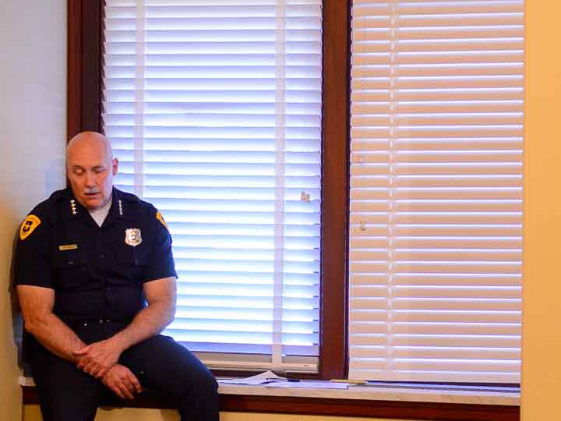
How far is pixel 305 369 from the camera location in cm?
463

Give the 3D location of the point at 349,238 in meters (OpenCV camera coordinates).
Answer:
(0.26, 0.11, 4.58)

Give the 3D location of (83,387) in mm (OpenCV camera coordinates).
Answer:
(-658, 601, 4336)

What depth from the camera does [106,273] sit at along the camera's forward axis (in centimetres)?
442

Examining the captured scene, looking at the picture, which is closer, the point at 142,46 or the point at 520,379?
the point at 520,379

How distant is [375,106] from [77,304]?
126cm

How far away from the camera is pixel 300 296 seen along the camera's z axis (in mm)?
4686

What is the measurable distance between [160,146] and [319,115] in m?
0.64

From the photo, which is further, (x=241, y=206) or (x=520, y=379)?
(x=241, y=206)

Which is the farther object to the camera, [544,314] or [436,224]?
[436,224]

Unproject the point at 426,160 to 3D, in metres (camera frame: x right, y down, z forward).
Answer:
(0.53, -0.18, 4.47)

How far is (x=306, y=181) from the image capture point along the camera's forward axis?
4.68m

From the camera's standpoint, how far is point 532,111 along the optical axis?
3486mm

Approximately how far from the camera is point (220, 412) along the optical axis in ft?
14.7

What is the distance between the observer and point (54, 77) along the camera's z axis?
488 centimetres

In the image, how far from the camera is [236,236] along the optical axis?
475cm

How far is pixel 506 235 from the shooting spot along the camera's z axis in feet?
14.3

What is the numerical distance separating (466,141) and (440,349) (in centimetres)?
76

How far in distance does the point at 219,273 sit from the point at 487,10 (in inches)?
56.0

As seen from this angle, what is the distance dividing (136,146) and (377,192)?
0.98 m

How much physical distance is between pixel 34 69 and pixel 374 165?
1.33 metres
